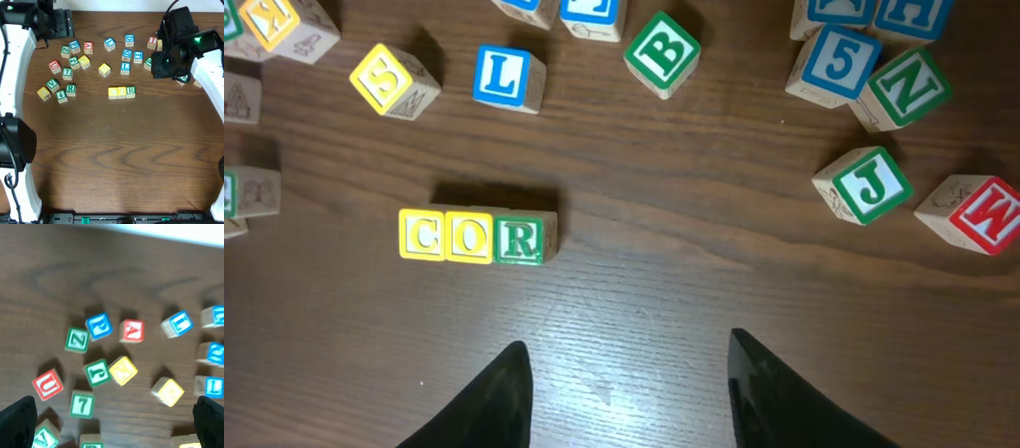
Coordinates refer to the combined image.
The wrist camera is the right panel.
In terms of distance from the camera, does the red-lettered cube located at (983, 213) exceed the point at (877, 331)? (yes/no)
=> No.
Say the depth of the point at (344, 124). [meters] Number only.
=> 0.270
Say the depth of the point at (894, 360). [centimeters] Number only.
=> 24.1
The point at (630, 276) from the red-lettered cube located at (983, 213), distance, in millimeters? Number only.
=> 186
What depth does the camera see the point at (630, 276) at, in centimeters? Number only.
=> 25.7
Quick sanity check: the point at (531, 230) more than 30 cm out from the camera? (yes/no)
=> No.
